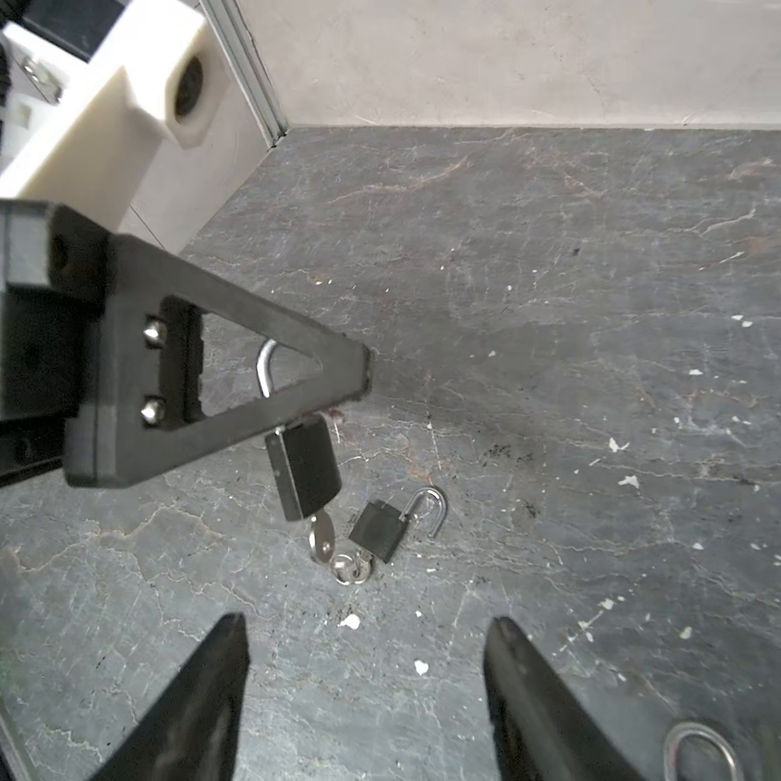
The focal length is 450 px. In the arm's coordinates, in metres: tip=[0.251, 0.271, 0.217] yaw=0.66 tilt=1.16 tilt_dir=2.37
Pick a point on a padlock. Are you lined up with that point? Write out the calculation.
Padlock: pixel (299, 443)
Going straight down, the gripper lands at: (482, 711)
Error right in the picture ≈ -0.027 m
Error up in the picture ≈ 0.058 m
Picture right, in the arm's axes = (cos(yaw), sin(yaw)) = (cos(0.66), sin(0.66)) = (0.790, 0.613)
Picture up, in the arm's axes = (-sin(yaw), cos(yaw)) = (-0.613, 0.790)
Move = error right * picture right + error up * picture up = -0.027 * (0.790, 0.613) + 0.058 * (-0.613, 0.790) = (-0.057, 0.029) m
Target = tip + move = (0.251, 0.271) + (-0.057, 0.029) = (0.194, 0.300) m
Length of the move = sqrt((-0.057)^2 + 0.029^2) = 0.064 m
Lined up (within 0.02 m)? 0.064 >= 0.02, so no
